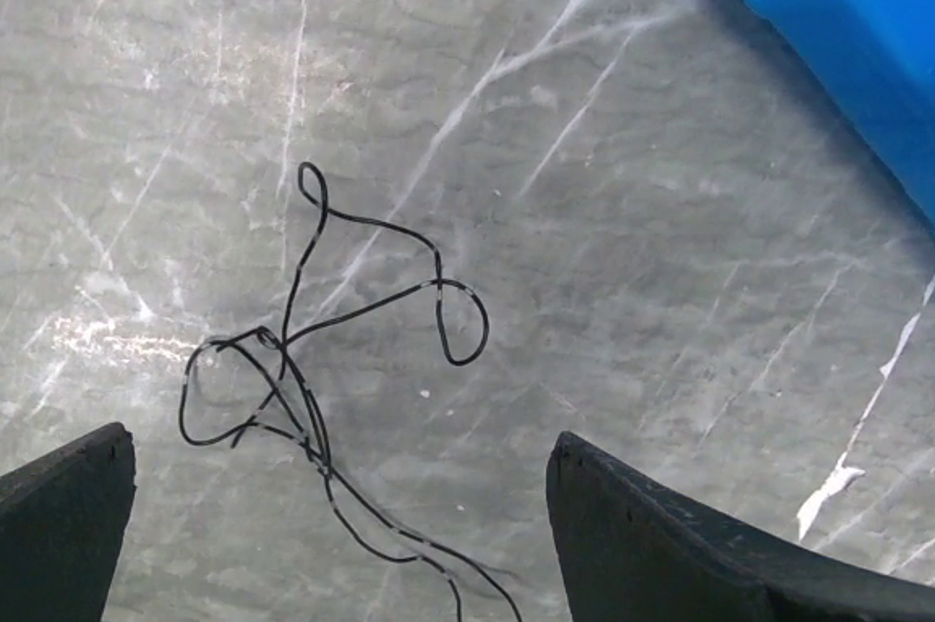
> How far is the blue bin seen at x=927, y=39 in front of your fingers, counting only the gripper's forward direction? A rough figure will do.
About 7 centimetres.
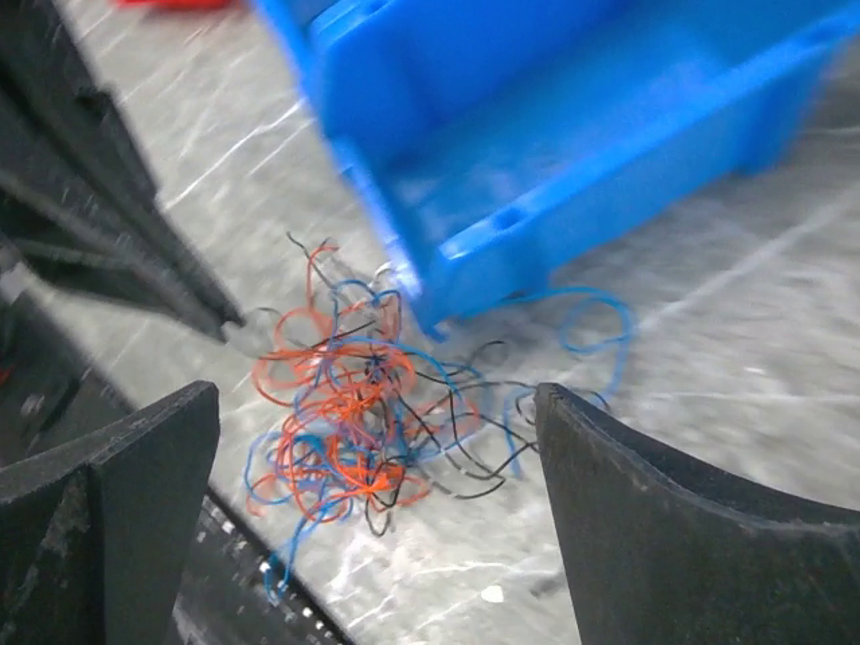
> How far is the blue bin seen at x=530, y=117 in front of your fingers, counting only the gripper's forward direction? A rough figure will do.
About 26 centimetres.
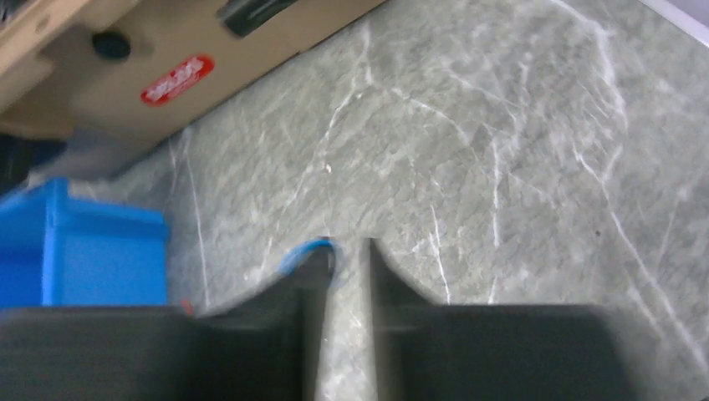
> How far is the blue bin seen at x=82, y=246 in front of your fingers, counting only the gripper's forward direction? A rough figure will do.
About 8 centimetres.
